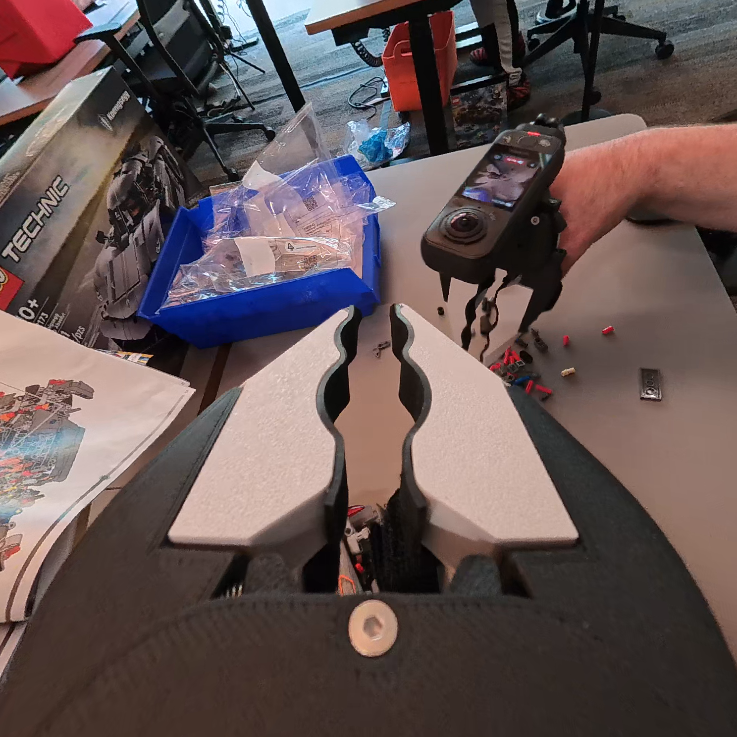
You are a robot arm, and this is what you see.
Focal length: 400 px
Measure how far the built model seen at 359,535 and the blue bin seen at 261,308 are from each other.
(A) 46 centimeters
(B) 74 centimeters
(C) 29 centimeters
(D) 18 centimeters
(C) 29 centimeters
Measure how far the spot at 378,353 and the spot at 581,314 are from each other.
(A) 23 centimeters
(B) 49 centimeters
(A) 23 centimeters
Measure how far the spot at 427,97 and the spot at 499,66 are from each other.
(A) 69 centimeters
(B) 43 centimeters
(B) 43 centimeters
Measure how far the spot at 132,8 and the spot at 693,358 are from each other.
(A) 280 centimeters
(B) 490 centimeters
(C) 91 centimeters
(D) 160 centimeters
(A) 280 centimeters
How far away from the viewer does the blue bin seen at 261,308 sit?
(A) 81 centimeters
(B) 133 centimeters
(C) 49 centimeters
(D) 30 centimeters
(C) 49 centimeters
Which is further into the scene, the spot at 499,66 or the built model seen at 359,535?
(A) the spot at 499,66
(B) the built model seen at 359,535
(A) the spot at 499,66
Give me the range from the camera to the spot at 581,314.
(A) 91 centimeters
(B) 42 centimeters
(B) 42 centimeters
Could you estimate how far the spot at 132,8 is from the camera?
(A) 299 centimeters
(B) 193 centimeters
(B) 193 centimeters
